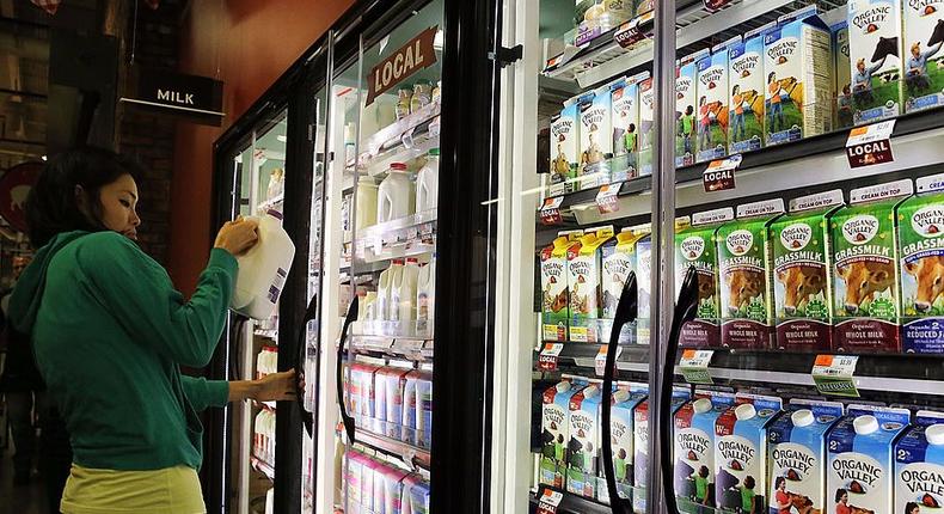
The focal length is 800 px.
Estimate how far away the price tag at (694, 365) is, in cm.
164.3
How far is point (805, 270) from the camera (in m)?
1.545
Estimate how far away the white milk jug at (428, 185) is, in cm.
289.6
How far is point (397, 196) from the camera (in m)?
3.158
